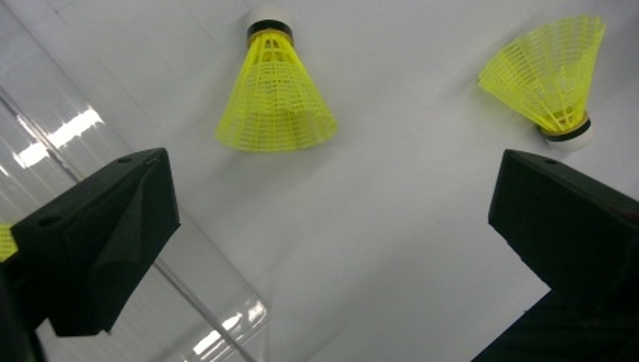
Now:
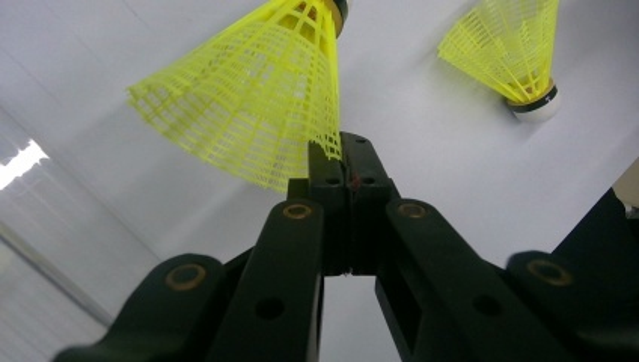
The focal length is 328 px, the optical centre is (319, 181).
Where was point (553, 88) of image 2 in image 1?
[587, 121]
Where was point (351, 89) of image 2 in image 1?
[395, 112]
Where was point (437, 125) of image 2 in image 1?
[472, 148]
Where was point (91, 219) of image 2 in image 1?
hidden
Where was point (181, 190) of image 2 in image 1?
[240, 194]
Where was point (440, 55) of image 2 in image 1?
[480, 83]
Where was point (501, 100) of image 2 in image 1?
[534, 127]
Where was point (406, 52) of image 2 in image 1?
[448, 78]
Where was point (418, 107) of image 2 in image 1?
[455, 131]
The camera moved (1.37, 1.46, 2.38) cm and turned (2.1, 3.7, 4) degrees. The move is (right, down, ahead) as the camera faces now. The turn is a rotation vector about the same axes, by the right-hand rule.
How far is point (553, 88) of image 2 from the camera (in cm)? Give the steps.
In image 1: (587, 121)
Lens distortion: small
Without the rotation = (587, 121) rotated by (-2.1, -3.7, -4) degrees = (548, 119)
Parallax in y = 119 - 88 = 31 px
Pixels from centre = 119 - 181 = -62 px
Depth = (focal length * move down - pixels from centre * move ahead) / parallax = (328 * 1.46 - (-62) * 2.38) / 31 = (478.88 - (-147.56)) / 31 = 626.44 / 31 = 20.2 cm
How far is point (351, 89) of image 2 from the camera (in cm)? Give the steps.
In image 1: (395, 112)
Lens distortion: small
Without the rotation = (395, 112) rotated by (-2.1, -3.7, -4) degrees = (368, 121)
Parallax in y = 121 - 89 = 32 px
Pixels from centre = 121 - 181 = -60 px
Depth = (focal length * move down - pixels from centre * move ahead) / parallax = (328 * 1.46 - (-60) * 2.38) / 32 = (478.88 - (-142.8)) / 32 = 621.68 / 32 = 19.4 cm
